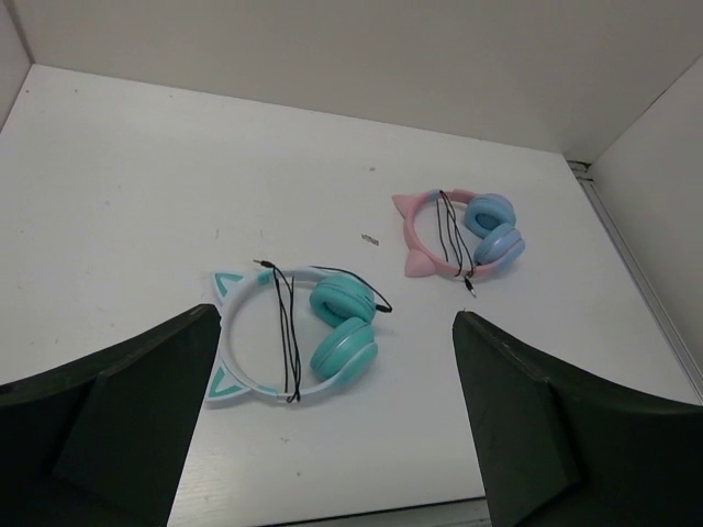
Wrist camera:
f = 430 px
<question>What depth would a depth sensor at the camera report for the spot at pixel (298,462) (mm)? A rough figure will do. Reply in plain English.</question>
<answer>About 487 millimeters.</answer>
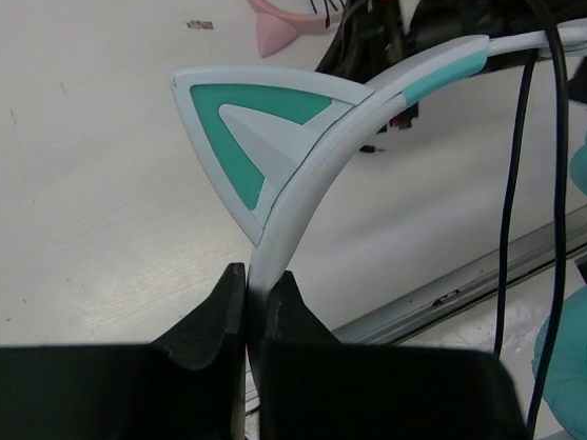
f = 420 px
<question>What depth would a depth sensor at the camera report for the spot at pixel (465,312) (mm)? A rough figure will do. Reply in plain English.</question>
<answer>About 455 millimeters.</answer>
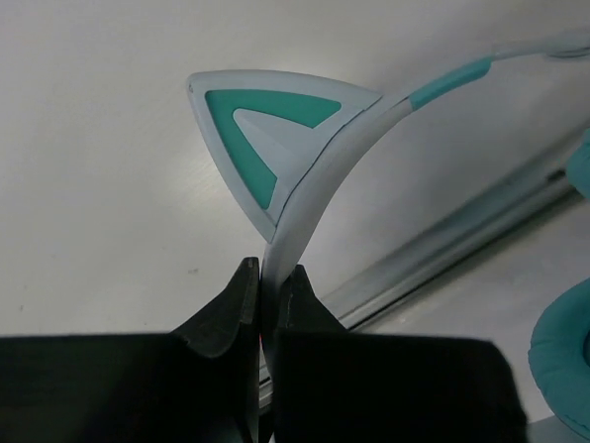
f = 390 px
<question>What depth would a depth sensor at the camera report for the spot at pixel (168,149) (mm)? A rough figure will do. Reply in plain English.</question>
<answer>About 297 millimeters.</answer>
